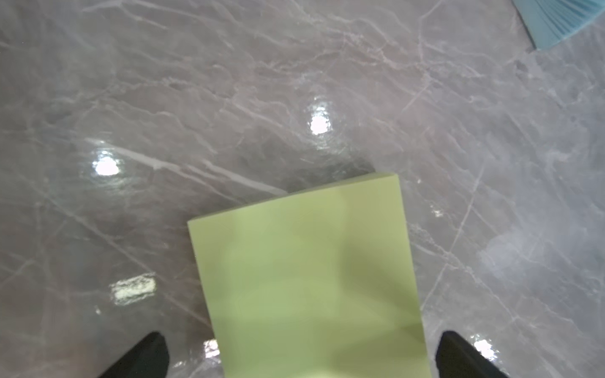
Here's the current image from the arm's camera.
depth reading for pixel [5, 343] (centimeters): 10.2
depth reading for pixel [311, 308] (centimeters): 10.2
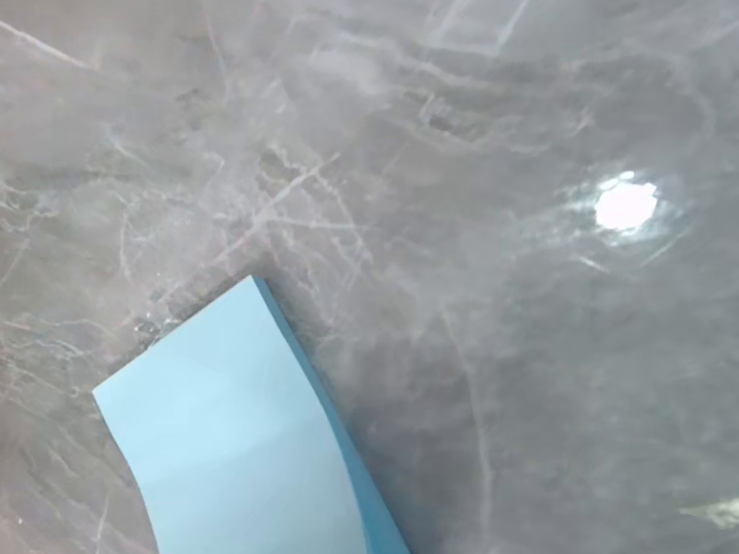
depth reading for pixel [381, 361] (centimeters): 15.0
depth reading for pixel [161, 310] (centimeters): 16.2
